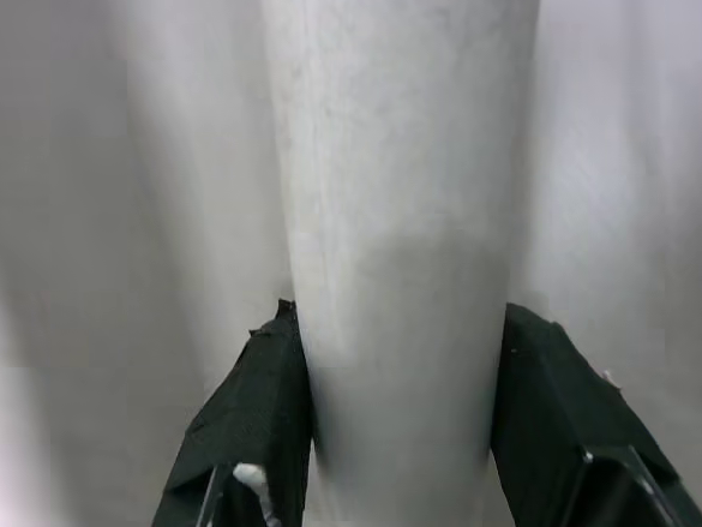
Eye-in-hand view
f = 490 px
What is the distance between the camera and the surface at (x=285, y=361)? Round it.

7 cm

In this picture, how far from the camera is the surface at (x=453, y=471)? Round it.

8 cm

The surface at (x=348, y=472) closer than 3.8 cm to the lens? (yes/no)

no

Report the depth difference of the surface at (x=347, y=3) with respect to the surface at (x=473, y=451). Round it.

-2 cm

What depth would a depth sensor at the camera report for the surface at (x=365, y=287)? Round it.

6 cm

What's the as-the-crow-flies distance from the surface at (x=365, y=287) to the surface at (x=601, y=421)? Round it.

3 cm

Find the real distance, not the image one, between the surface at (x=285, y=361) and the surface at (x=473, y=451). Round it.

3 cm

